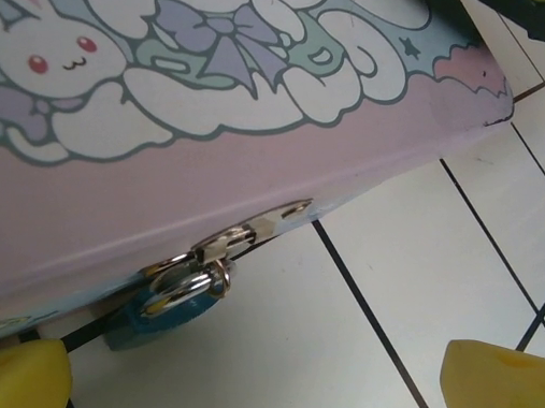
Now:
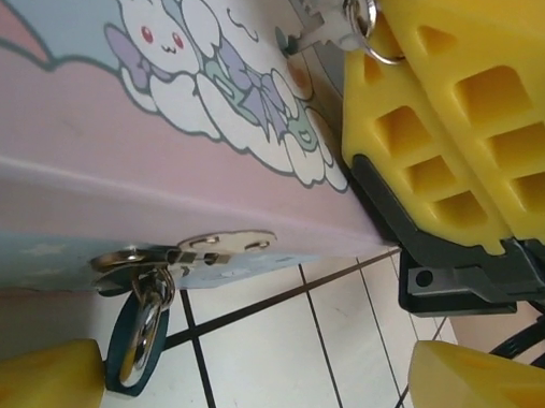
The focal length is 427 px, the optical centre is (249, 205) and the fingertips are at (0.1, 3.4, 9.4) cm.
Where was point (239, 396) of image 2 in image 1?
[373, 261]
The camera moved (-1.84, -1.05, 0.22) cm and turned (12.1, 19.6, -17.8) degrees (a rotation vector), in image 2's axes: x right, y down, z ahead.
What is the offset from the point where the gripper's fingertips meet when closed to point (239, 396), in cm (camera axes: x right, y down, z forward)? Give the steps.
Match in image 1: (373, 261)
Lens distortion: small
With the camera's turn undone = (373, 261) rotated by (-12.1, -19.6, 17.8) degrees = (190, 367)
Disparity in x = 190 - 239 = -49 px
Pixels from centre = 190 - 249 = -59 px
Depth = (focal length * move right - pixels from centre * move ahead) / disparity = (427 * (-1.84) - (-59) * 0.22) / (-49) = (-785.68 - (-12.98)) / (-49) = -772.7 / (-49) = 15.8 cm
Right of the camera = (x - centre x) * depth / focal length = (239 - 249) * 15.8 / 427 = -0.4 cm
Down from the camera = (y - centre y) * depth / focal length = (396 - 205) * 15.8 / 427 = 7.1 cm
Offset = (right, down, depth) - fingertips = (-0.4, 7.1, 15.8) - (0.1, 3.4, 9.4) = (-0.5, 3.7, 6.4) cm
Is that point where the fingertips would close? no
